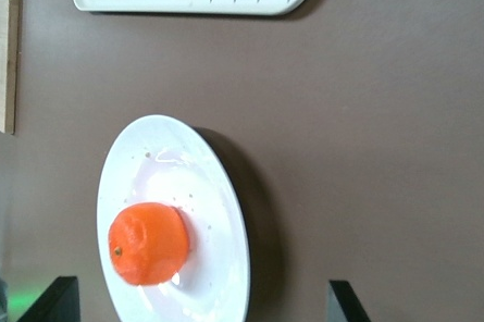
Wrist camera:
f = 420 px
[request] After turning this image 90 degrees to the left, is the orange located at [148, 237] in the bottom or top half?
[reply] Bottom
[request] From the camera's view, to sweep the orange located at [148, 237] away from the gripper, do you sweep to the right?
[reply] No
